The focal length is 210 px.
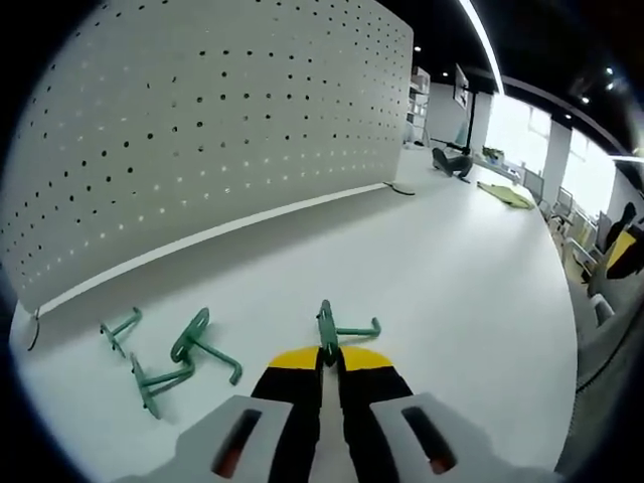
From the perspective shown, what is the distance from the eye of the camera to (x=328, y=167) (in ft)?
0.962

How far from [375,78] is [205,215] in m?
0.318

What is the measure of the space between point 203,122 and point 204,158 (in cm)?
3.8

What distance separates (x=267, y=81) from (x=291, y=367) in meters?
0.250

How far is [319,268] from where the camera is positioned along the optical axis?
192 millimetres

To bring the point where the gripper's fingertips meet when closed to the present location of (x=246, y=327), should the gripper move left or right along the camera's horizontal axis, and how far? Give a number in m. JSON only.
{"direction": "left", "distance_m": 0.054}

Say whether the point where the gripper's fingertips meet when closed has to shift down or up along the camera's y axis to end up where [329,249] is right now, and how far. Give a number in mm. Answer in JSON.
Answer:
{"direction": "up", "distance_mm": 48}

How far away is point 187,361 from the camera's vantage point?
101 millimetres

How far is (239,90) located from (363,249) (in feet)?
0.702

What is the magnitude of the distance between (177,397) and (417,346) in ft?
0.531

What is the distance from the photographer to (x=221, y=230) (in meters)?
0.232

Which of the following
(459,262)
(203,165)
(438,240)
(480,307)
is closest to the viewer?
(480,307)

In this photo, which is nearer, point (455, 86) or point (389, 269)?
point (389, 269)

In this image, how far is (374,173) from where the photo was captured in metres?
0.372

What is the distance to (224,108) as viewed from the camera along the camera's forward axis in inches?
6.31

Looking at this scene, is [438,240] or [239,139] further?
[438,240]

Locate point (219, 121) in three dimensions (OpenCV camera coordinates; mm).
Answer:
(-106, -124, 165)

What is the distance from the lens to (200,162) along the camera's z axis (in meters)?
0.174

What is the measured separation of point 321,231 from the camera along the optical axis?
245mm

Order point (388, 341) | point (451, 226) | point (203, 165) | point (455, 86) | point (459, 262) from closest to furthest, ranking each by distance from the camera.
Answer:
point (388, 341)
point (203, 165)
point (459, 262)
point (451, 226)
point (455, 86)

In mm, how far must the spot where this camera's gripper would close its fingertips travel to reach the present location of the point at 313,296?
42

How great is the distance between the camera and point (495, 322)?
0.457ft

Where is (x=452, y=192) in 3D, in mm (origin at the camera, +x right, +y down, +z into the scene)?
(316, -135, 457)

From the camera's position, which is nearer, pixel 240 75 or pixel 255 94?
pixel 240 75

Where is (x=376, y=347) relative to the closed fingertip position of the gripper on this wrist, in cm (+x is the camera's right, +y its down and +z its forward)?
(3.6, 1.7, 0.3)

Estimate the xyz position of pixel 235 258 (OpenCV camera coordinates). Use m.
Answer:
(-0.089, 0.012, 0.195)

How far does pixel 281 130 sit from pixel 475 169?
128.3 centimetres
